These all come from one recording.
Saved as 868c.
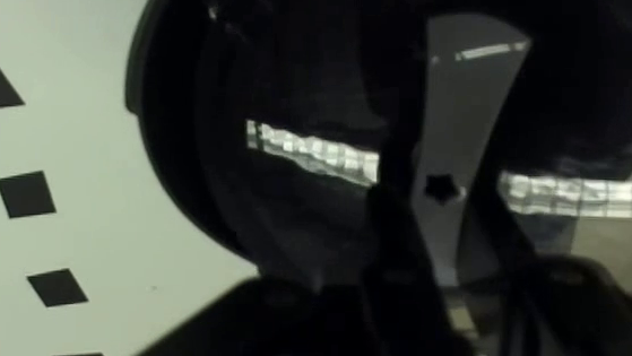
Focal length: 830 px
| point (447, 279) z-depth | 165 mm |
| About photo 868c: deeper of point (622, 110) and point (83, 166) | point (83, 166) |
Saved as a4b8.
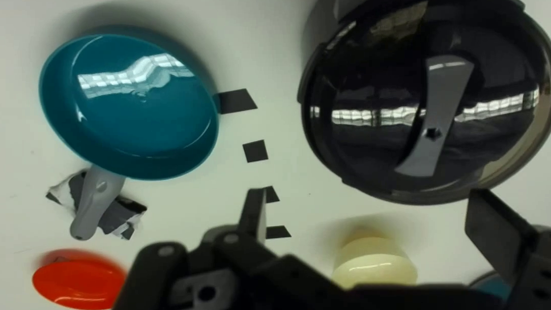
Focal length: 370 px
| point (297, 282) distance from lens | 89 mm |
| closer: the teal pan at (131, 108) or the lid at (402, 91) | the lid |
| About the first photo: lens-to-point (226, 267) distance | 330 mm |
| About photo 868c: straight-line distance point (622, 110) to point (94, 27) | 160 mm |
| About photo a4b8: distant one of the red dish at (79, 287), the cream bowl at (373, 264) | the red dish |
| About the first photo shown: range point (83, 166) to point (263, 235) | 135 mm |
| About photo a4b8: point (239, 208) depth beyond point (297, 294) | 261 mm |
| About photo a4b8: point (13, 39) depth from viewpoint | 245 mm |
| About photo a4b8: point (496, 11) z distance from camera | 144 mm |
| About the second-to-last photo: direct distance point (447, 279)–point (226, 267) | 176 mm |
